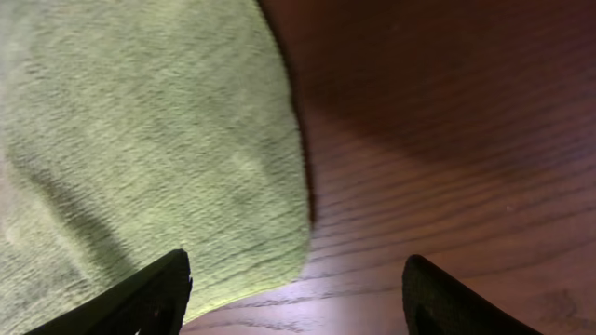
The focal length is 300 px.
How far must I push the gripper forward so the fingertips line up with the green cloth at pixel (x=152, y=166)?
around 0.066 m
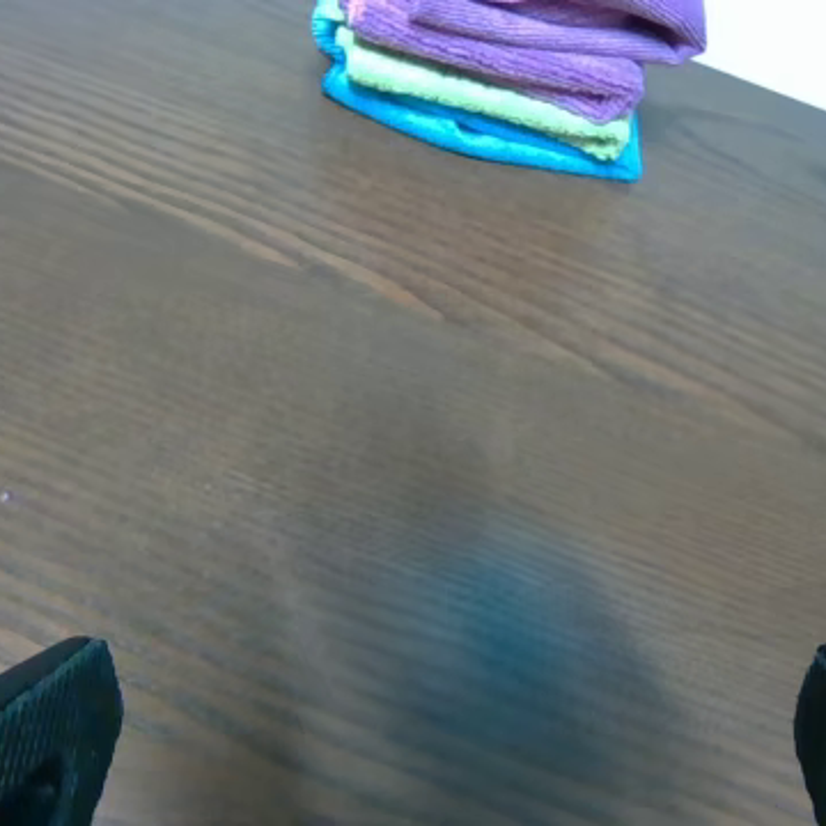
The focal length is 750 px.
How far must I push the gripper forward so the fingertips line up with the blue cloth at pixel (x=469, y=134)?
around 0.332 m
